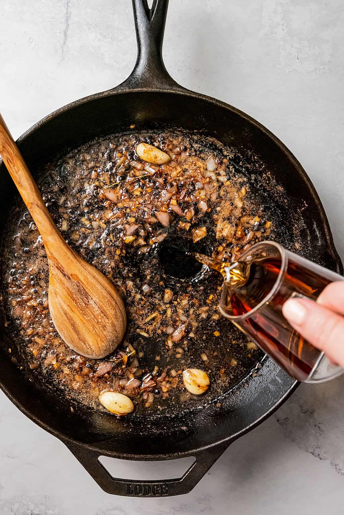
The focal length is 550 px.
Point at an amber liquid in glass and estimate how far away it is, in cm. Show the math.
Pixel: (270, 312)
Edges: (239, 260), (310, 372)
Size in the image = √((310 - 239)² + (372 - 260)²) = 133 px
Physical size ≈ 8.9 cm
Depth = focal length × physical size / size in the image = 550 × 8.9 / 133 = 36.8 cm
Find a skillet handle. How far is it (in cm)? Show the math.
Pixel: (146, 486)
Edges: (81, 464), (203, 473)
Size in the image = √((203 - 81)² + (473 - 464)²) = 122 px
Physical size ≈ 9.9 cm
Depth = focal length × physical size / size in the image = 550 × 9.9 / 122 = 44.6 cm
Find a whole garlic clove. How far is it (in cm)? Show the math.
Pixel: (152, 154)
Edges: (136, 148), (169, 161)
Size in the image = √((169 - 136)² + (161 - 148)²) = 35 px
Physical size ≈ 3.2 cm
Depth = focal length × physical size / size in the image = 550 × 3.2 / 35 = 50.3 cm
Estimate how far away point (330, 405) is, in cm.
49.9
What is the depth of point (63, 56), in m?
0.52
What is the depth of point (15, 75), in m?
0.52
